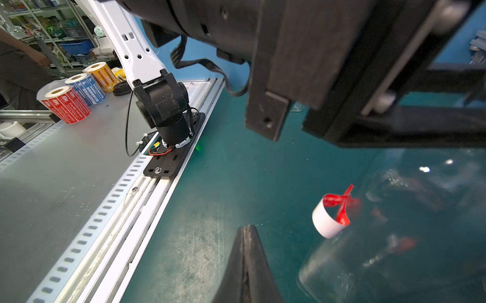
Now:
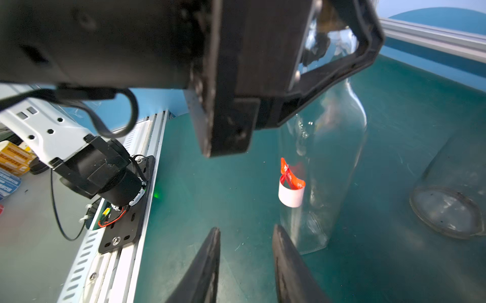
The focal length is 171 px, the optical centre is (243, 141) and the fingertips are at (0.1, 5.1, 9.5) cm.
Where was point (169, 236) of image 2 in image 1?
[198, 186]
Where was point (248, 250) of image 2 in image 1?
[265, 232]
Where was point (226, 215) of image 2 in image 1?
[253, 192]
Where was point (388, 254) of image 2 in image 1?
out of view
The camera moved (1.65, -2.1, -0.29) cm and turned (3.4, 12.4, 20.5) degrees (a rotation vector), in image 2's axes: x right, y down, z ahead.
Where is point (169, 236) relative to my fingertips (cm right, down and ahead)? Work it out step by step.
Same point in image 1: (198, 186)
Lens distortion: small, but non-square pixels can throw off triangulation
Depth by eye ≈ 30.0 cm
Right of the camera ≈ -13.1 cm
Down from the camera ≈ 15.7 cm
From the fingertips = (right, down, depth) - fingertips = (-13.1, 15.7, 30.0) - (0.1, 5.1, 9.5) = (-13.2, 10.6, 20.5) cm
Would the fingertips close on that exact spot? no
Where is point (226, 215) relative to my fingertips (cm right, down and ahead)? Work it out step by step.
Same point in image 1: (253, 192)
Lens distortion: small, but non-square pixels can throw off triangulation
Depth by eye ≈ 30.2 cm
Right of the camera ≈ -2.9 cm
Down from the camera ≈ 12.2 cm
From the fingertips = (right, down, depth) - fingertips = (-2.9, 12.2, 30.2) - (0.1, 5.1, 9.5) = (-3.0, 7.1, 20.7) cm
Would the fingertips close on that exact spot? no
